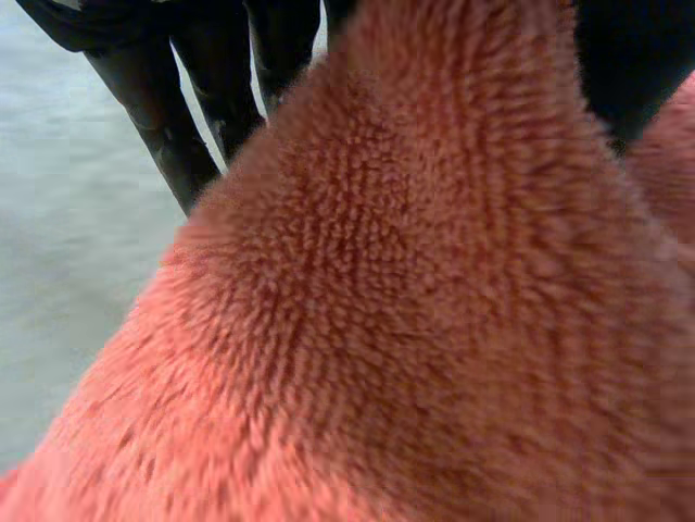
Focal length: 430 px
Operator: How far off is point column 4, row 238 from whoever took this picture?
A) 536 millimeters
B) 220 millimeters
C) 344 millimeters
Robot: A
